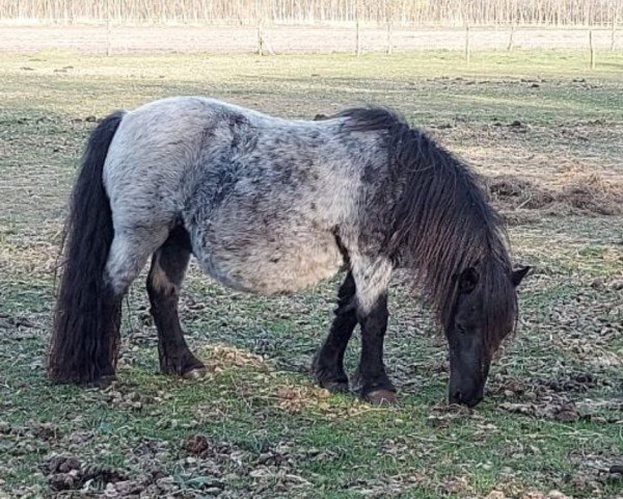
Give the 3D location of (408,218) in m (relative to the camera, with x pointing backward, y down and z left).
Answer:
(-5.28, -0.17, -0.53)

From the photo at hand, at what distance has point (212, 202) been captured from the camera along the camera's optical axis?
5.53m

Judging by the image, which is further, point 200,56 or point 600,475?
point 200,56

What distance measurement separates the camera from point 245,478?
172 inches

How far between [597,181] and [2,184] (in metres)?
7.33

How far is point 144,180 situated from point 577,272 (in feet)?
14.2

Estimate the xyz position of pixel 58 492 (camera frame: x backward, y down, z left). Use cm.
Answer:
(-420, 106, 110)

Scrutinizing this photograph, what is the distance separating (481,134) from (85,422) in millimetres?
12321

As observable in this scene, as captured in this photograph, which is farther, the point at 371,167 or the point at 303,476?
the point at 371,167

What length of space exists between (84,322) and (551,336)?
3.19 metres

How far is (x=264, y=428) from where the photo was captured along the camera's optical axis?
5.03 metres

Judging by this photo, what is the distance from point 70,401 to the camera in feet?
17.7

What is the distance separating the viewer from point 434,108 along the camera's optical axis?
21.0 m

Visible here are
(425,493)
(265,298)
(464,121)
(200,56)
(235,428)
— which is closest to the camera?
(425,493)

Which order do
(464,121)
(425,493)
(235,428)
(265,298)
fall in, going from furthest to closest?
(464,121) > (265,298) > (235,428) > (425,493)

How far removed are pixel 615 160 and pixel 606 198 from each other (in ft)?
10.3

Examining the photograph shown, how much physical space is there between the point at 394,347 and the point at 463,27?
174 ft

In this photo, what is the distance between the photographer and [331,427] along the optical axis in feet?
16.6

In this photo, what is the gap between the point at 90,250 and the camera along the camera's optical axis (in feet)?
18.7

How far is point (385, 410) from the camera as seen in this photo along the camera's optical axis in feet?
17.5

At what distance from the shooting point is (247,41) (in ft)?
158

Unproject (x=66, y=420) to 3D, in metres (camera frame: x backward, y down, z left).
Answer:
(-5.13, 0.91, 1.30)

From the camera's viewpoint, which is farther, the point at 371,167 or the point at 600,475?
the point at 371,167
